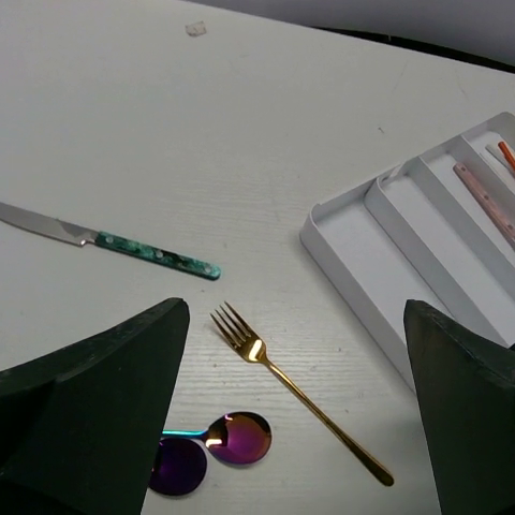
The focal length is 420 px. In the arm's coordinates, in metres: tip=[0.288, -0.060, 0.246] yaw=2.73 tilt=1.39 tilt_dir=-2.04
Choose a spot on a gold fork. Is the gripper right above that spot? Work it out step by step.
Gold fork: at (254, 351)
Where the gripper would land: (225, 411)
Gap right in the image ~ 0.021 m
Gap up in the image ~ 0.052 m
Image right, in the arm's axes = (cos(yaw), sin(yaw)) = (cos(2.73), sin(2.73)) = (-0.916, 0.400)
Image up, in the arm's axes = (-sin(yaw), cos(yaw)) = (-0.400, -0.916)
Move = gap right * image right + gap up * image up = 0.021 * (-0.916, 0.400) + 0.052 * (-0.400, -0.916) = (-0.040, -0.039) m
Target = tip + move = (0.288, -0.060) + (-0.040, -0.039) = (0.248, -0.099) m
Distance to move = sqrt((-0.040)**2 + (-0.039)**2) = 0.056 m
Lined up (within 0.02 m)? 0.056 >= 0.02, so no
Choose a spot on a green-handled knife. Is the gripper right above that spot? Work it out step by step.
Green-handled knife: at (92, 236)
Where the gripper would land: (225, 411)
Gap right in the image ~ -0.134 m
Gap up in the image ~ 0.144 m
Image right, in the arm's axes = (cos(yaw), sin(yaw)) = (cos(2.73), sin(2.73)) = (-0.916, 0.400)
Image up, in the arm's axes = (-sin(yaw), cos(yaw)) = (-0.400, -0.916)
Move = gap right * image right + gap up * image up = -0.134 * (-0.916, 0.400) + 0.144 * (-0.400, -0.916) = (0.065, -0.186) m
Target = tip + move = (0.288, -0.060) + (0.065, -0.186) = (0.353, -0.246) m
Distance to move = sqrt(0.065**2 + (-0.186)**2) = 0.197 m
Lined up (within 0.02 m)? 0.197 >= 0.02, so no
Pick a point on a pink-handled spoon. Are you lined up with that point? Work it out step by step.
Pink-handled spoon: at (511, 231)
Where the gripper would land: (225, 411)
Gap right in the image ~ 0.316 m
Gap up in the image ~ 0.215 m
Image right, in the arm's axes = (cos(yaw), sin(yaw)) = (cos(2.73), sin(2.73)) = (-0.916, 0.400)
Image up, in the arm's axes = (-sin(yaw), cos(yaw)) = (-0.400, -0.916)
Move = gap right * image right + gap up * image up = 0.316 * (-0.916, 0.400) + 0.215 * (-0.400, -0.916) = (-0.375, -0.071) m
Target = tip + move = (0.288, -0.060) + (-0.375, -0.071) = (-0.087, -0.131) m
Distance to move = sqrt((-0.375)**2 + (-0.071)**2) = 0.382 m
Lined up (within 0.02 m)? 0.382 >= 0.02, so no
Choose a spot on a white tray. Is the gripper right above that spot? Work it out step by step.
White tray: at (344, 241)
Where the gripper would land: (225, 411)
Gap right in the image ~ 0.108 m
Gap up in the image ~ 0.175 m
Image right, in the arm's axes = (cos(yaw), sin(yaw)) = (cos(2.73), sin(2.73)) = (-0.916, 0.400)
Image up, in the arm's axes = (-sin(yaw), cos(yaw)) = (-0.400, -0.916)
Move = gap right * image right + gap up * image up = 0.108 * (-0.916, 0.400) + 0.175 * (-0.400, -0.916) = (-0.169, -0.117) m
Target = tip + move = (0.288, -0.060) + (-0.169, -0.117) = (0.119, -0.177) m
Distance to move = sqrt((-0.169)**2 + (-0.117)**2) = 0.206 m
Lined up (within 0.02 m)? 0.206 >= 0.02, so no
